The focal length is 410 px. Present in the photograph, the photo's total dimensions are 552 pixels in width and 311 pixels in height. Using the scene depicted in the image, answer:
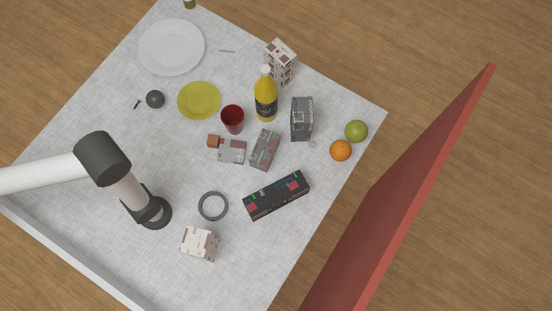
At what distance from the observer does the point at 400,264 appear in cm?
216.6

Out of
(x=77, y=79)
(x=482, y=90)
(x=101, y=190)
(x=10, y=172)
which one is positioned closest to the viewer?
(x=10, y=172)

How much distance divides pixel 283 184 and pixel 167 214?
1.246 feet

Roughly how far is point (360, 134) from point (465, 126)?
1.35 meters

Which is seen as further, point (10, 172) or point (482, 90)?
point (482, 90)

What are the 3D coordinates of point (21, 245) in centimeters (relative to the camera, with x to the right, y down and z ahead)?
(-135.4, 48.1, 218.3)

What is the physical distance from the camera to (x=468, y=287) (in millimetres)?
2131

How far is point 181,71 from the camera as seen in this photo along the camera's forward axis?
4.867ft

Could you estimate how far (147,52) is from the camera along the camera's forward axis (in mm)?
1519

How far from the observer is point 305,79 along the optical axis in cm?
149.9

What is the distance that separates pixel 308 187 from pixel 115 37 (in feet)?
6.25

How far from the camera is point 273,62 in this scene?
4.516 ft

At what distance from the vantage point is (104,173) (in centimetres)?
81.3

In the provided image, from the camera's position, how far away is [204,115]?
1.44 metres

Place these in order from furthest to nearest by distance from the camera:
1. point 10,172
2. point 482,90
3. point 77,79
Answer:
point 77,79
point 482,90
point 10,172

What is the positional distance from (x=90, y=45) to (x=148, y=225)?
1.74 metres

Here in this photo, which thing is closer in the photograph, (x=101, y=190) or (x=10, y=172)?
(x=10, y=172)

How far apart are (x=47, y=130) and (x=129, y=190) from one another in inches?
25.60

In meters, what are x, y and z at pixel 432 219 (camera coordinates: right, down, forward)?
(0.854, 0.352, 2.240)

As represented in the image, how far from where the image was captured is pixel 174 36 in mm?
1550

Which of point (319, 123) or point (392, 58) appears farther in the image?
point (392, 58)

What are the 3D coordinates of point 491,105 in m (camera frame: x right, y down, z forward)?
(1.292, -0.298, 2.458)

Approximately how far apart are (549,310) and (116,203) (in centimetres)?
216.4
